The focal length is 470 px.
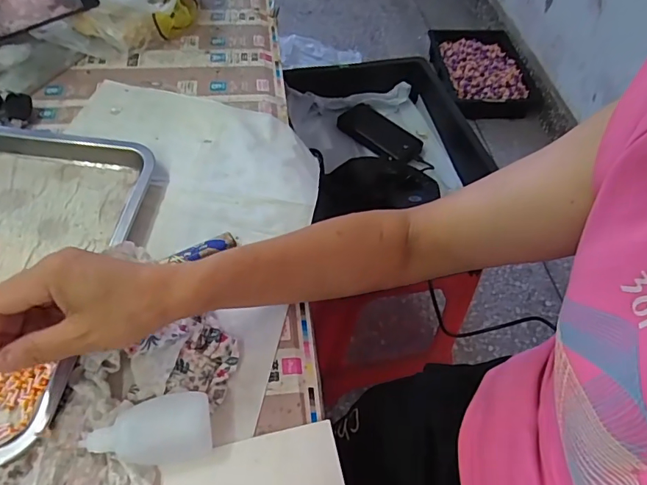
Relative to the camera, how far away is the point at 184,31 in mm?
637

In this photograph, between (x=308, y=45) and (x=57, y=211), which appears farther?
(x=308, y=45)

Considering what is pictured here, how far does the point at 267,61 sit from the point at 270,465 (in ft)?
1.613

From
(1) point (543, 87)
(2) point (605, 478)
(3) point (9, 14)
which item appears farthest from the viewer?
(1) point (543, 87)

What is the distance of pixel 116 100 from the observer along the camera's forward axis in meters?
0.554

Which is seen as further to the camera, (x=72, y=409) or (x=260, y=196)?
(x=260, y=196)

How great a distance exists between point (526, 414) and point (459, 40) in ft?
5.471

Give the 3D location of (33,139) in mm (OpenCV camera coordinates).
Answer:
(-299, -107, 487)

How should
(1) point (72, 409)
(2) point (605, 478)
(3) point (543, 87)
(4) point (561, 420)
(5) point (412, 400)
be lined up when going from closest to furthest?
1. (2) point (605, 478)
2. (4) point (561, 420)
3. (1) point (72, 409)
4. (5) point (412, 400)
5. (3) point (543, 87)

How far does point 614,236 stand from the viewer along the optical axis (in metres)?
0.261

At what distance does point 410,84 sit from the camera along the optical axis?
0.877m

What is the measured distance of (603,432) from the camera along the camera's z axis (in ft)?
0.822

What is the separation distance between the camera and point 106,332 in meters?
0.296

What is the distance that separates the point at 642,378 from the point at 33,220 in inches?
19.40

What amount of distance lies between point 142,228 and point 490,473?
14.64 inches

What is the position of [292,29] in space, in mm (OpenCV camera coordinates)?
(-126, -854, 1884)

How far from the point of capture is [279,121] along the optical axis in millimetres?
555

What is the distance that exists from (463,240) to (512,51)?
5.256ft

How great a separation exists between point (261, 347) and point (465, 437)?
0.617ft

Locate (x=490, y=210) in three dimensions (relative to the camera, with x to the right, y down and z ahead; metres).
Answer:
(0.122, -0.023, 0.343)

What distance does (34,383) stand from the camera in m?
0.355

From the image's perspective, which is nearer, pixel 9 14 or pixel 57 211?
pixel 57 211

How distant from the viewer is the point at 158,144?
20.26 inches
